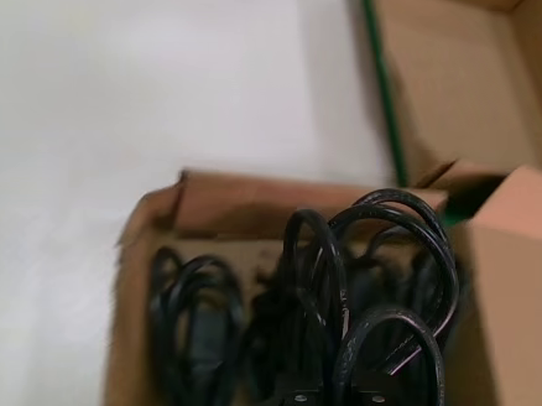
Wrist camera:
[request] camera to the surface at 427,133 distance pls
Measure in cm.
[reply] 40.4 centimeters.
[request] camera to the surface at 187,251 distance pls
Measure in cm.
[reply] 30.4 centimeters.
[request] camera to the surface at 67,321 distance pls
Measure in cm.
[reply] 28.2 centimeters.
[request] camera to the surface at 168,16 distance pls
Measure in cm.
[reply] 38.8 centimeters.
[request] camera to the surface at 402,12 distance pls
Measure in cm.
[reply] 45.2 centimeters.
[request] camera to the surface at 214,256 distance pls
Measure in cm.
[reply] 29.3 centimeters.
